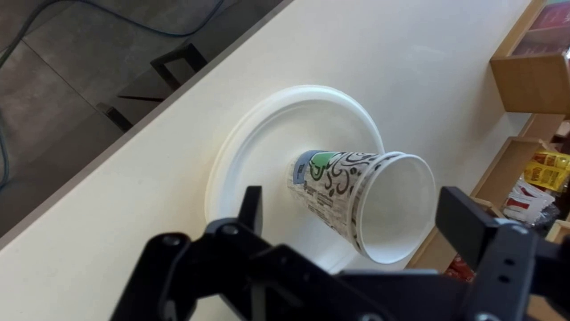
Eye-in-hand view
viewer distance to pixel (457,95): 0.479 m
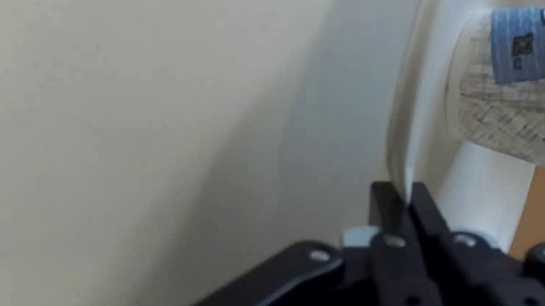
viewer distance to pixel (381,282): 0.103 m
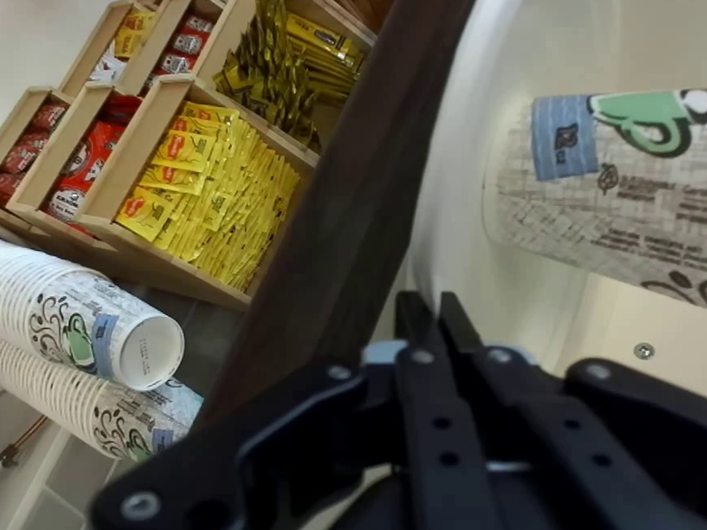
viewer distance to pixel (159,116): 0.537 m
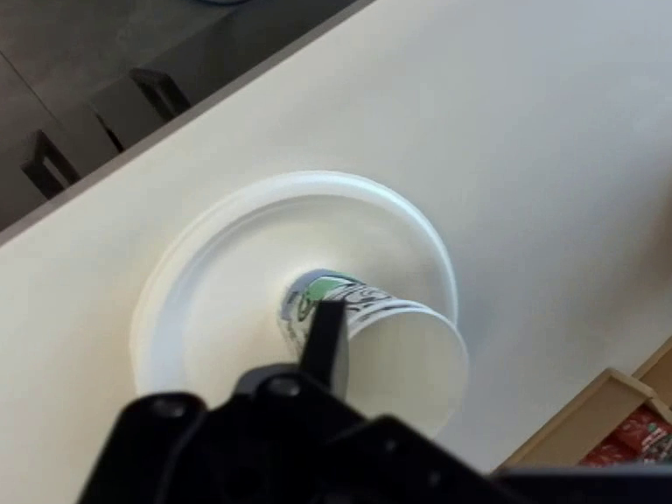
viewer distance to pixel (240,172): 0.405 m
